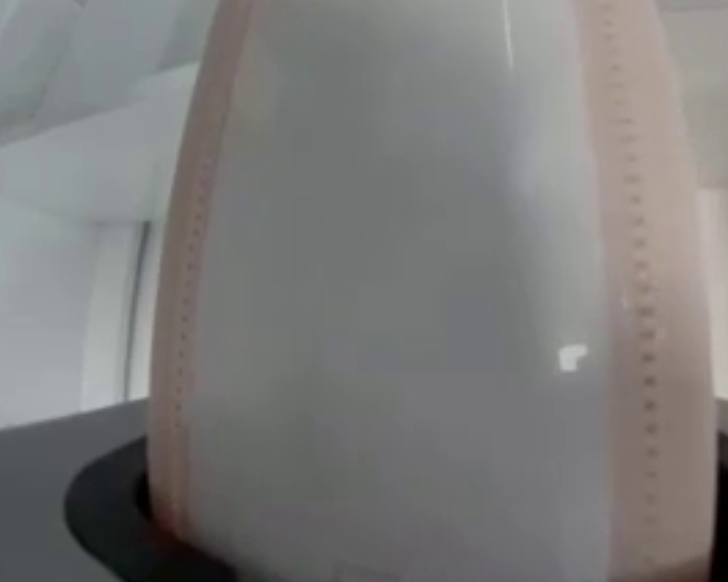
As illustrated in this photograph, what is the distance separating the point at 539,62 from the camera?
65mm

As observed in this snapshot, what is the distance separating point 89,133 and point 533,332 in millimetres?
310

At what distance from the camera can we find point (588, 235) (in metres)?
0.064

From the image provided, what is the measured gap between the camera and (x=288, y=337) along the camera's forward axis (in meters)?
0.079

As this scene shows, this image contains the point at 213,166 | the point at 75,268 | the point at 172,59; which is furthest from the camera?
the point at 75,268

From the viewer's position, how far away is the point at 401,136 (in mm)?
74

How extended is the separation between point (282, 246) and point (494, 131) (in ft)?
0.149

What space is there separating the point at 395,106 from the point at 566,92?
0.108 feet

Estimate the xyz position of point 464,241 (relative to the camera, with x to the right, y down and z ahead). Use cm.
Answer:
(1.7, -0.8, 7.0)

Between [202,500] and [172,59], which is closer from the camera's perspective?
[202,500]

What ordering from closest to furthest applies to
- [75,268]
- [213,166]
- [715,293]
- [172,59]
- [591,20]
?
1. [591,20]
2. [213,166]
3. [715,293]
4. [172,59]
5. [75,268]

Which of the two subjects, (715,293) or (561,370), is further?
(715,293)

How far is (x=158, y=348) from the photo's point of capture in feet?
0.282

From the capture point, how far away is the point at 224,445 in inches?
3.17

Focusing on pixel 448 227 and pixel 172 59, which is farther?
pixel 172 59

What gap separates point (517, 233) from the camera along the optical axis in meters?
0.068

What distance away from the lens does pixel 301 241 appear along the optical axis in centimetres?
7.9

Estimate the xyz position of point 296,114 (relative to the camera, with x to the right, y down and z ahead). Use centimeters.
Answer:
(-1.4, -3.5, 7.9)

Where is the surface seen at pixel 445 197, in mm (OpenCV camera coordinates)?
(14, -16, 71)

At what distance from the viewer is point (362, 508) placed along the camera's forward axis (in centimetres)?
7.3

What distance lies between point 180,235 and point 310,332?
35 millimetres

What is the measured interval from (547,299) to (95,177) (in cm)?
40.8
